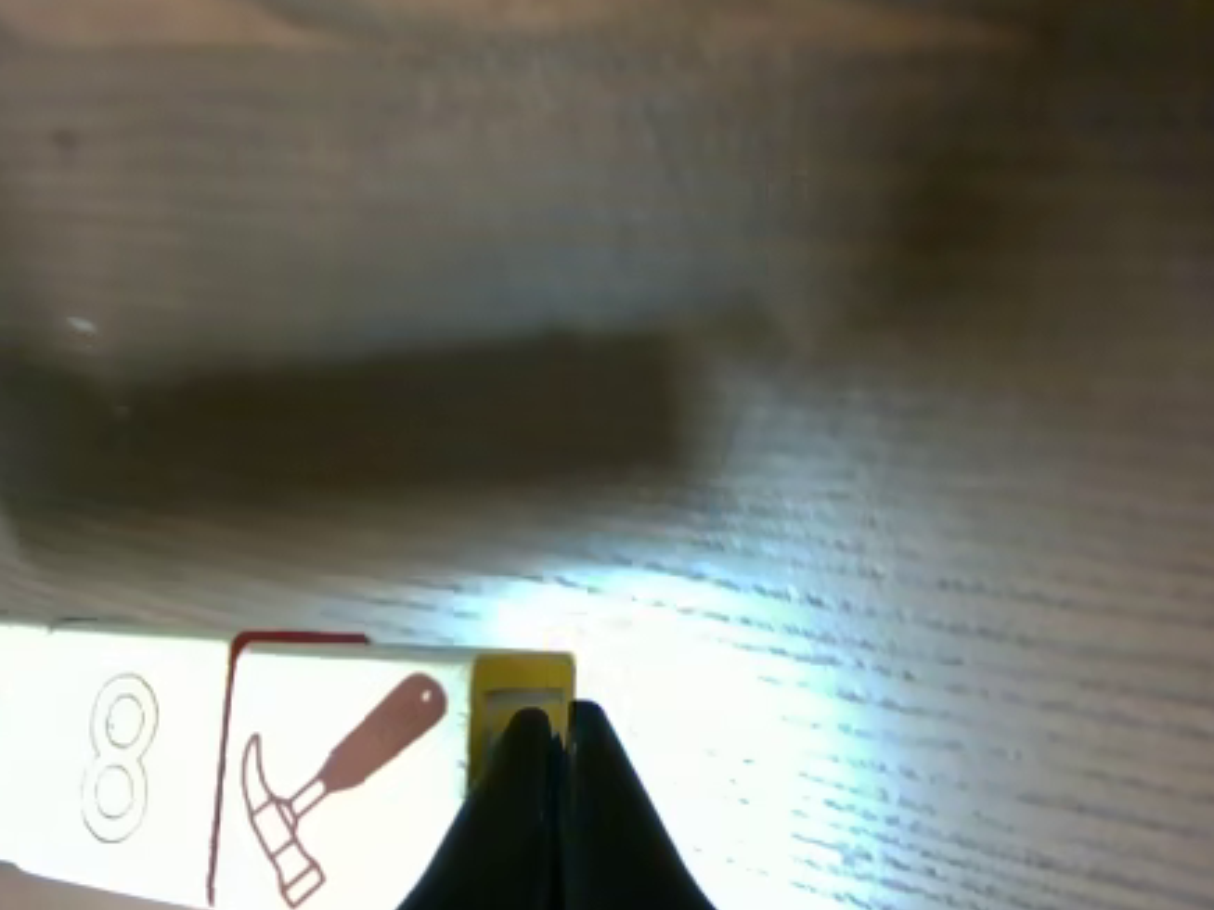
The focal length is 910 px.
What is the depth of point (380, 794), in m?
0.10
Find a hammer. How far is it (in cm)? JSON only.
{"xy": [410, 708], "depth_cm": 9.6}
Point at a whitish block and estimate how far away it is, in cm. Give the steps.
Position in the image: (132, 691)
Edges: (109, 890), (133, 629)
Size in the image = √((133 − 109)² + (890 − 629)²) = 262 px
Real size ≈ 3.1 cm
Distance from the camera = focal length × real size ÷ size in the image = 910 × 3.1 ÷ 262 = 10.8 cm
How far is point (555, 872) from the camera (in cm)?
6.4
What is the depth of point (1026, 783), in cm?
13.8
